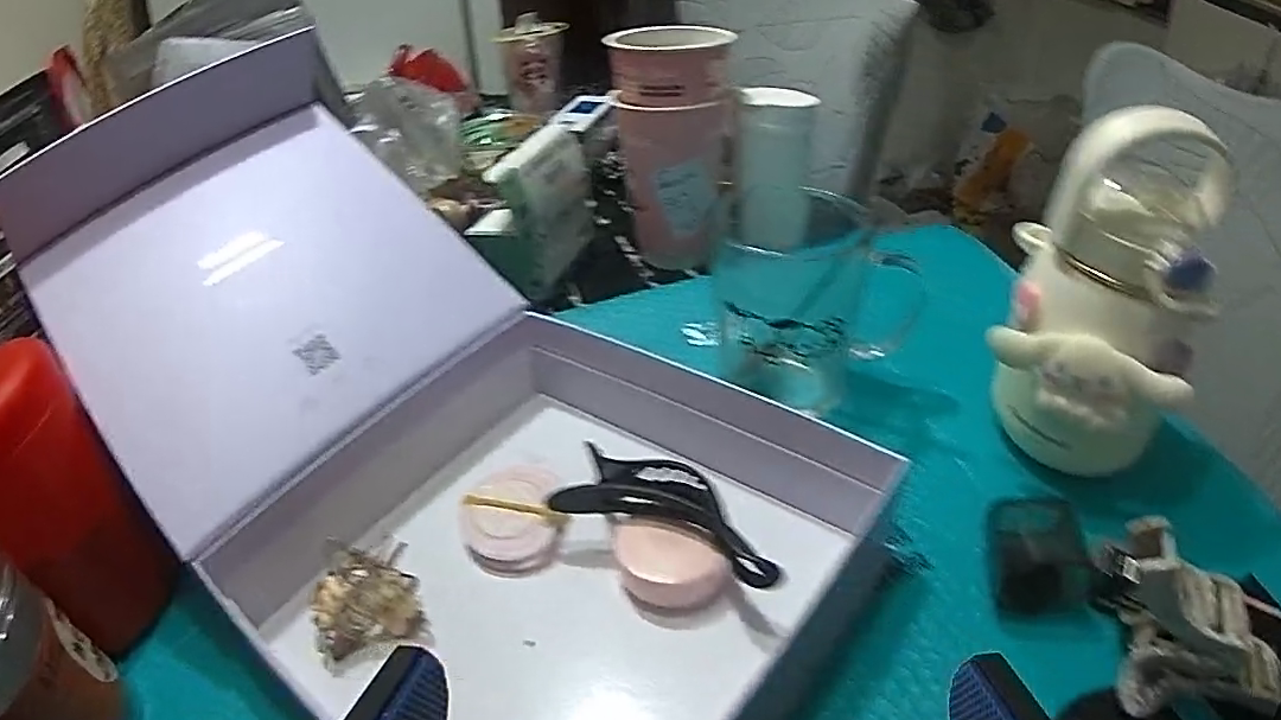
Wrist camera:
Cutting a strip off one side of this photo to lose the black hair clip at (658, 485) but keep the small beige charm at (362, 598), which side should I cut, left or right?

right

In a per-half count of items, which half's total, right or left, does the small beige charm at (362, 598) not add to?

right

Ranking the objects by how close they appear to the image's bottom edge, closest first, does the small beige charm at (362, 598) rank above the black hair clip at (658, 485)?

yes

